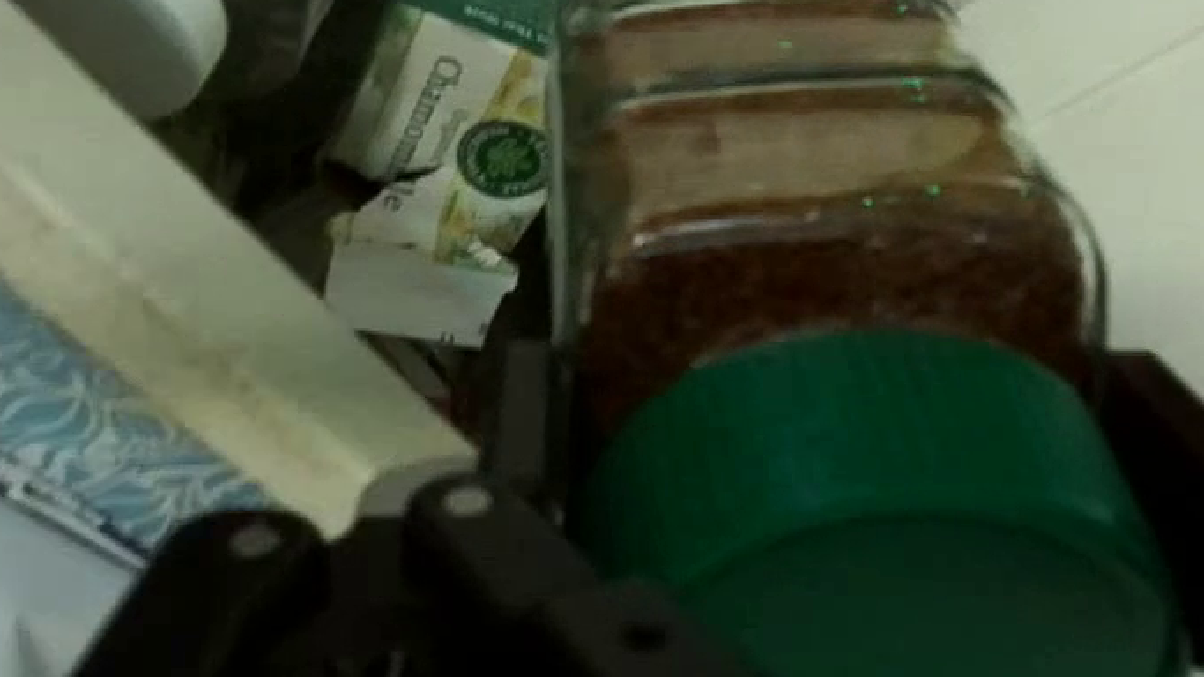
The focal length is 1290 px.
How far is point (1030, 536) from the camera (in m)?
0.125
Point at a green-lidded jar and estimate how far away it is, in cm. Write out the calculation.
Position in the image: (827, 277)
Edge pixels: (575, 354), (1102, 309)
Size in the image = sqrt((1102 - 575)^2 + (354 - 309)^2) = 529 px
Actual size ≈ 6.1 cm
Distance from the camera = focal length * actual size / size in the image = 1290 * 6.1 / 529 = 14.9 cm
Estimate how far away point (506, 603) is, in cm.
10.1
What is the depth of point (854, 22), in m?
0.174
